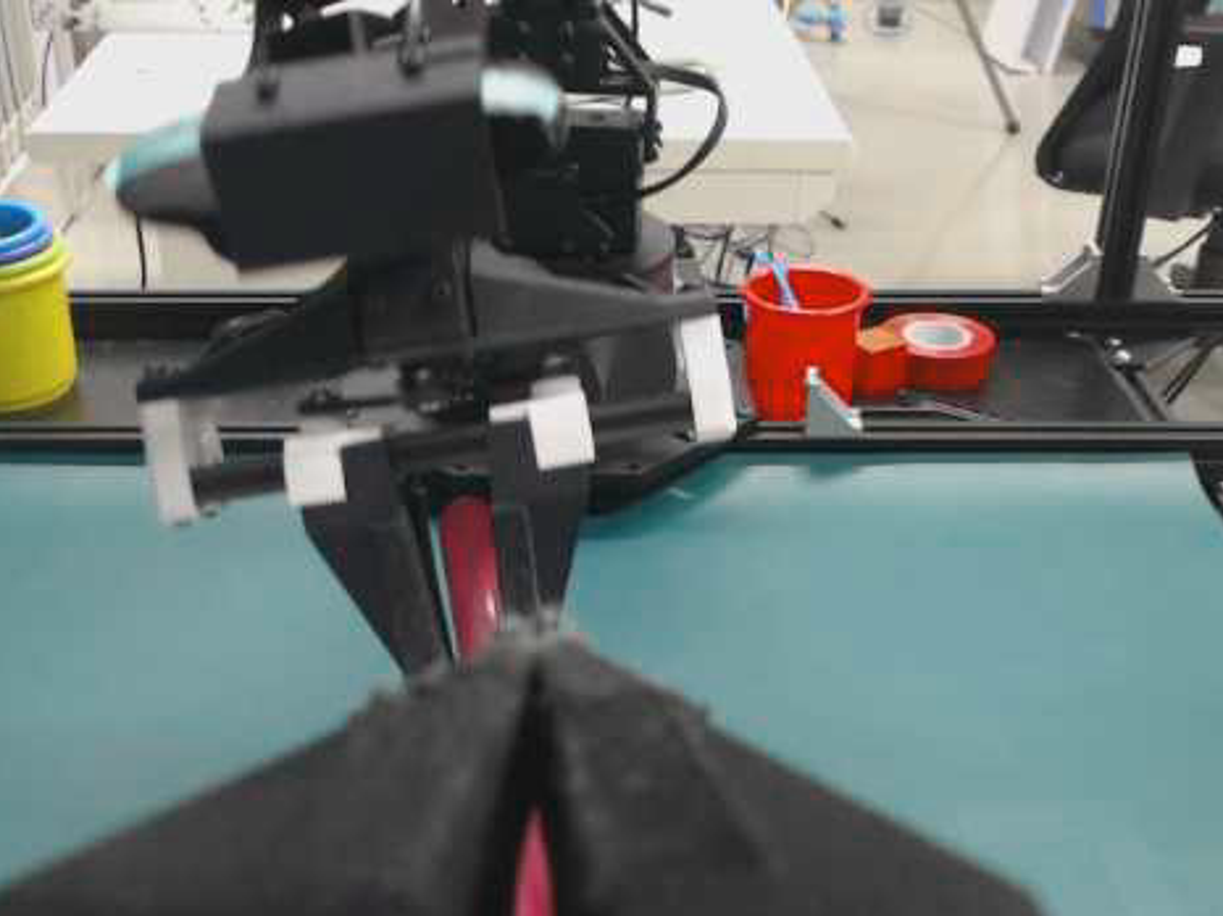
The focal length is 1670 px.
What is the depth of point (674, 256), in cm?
80.4
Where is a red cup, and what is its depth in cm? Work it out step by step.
Position in the image: (806, 332)
Opposite edges: (746, 333), (857, 354)
Size in the image = √((857 - 746)² + (354 - 333)²) = 113 px
Physical size ≈ 5.6 cm
Distance from the camera = focal length × physical size / size in the image = 1670 × 5.6 / 113 = 82.8 cm
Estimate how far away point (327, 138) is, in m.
0.326
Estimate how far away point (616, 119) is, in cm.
72.0
